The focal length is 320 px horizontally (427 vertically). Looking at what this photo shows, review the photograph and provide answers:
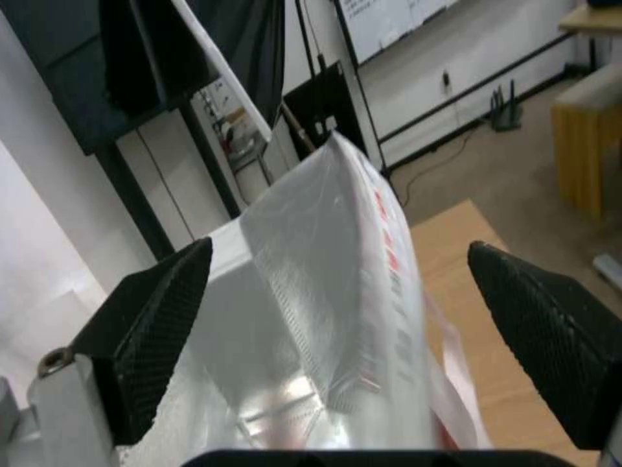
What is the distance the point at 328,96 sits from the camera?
8.007 ft

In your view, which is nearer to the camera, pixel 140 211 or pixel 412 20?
pixel 140 211

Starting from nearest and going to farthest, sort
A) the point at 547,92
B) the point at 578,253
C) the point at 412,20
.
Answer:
1. the point at 578,253
2. the point at 412,20
3. the point at 547,92

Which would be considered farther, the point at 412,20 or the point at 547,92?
the point at 547,92

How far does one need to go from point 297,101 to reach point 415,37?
0.973 m

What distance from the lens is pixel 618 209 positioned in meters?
1.389

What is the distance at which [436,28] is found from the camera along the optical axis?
92.50 inches

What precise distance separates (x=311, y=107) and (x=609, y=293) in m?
1.976

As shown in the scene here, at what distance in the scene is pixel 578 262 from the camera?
1.305 meters

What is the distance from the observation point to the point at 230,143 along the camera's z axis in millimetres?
1781

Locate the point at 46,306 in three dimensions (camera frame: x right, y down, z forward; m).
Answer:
(-0.645, 0.130, 0.766)

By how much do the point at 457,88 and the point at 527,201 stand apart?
1.095 meters

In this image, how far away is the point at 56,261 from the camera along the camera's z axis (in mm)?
720

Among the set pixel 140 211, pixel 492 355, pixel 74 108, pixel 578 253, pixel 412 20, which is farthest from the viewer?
pixel 412 20

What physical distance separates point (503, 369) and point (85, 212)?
0.899 metres

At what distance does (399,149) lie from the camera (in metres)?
2.707

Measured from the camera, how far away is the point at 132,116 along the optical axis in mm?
773

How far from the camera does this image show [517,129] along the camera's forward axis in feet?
7.452

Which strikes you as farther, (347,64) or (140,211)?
(347,64)

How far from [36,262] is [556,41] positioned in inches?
124.41

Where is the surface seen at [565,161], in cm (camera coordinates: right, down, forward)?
(121.2, -26.3, 146.2)

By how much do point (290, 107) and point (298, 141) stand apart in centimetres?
21.0

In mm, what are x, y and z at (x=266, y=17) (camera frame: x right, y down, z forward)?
(-146, -550, 1051)
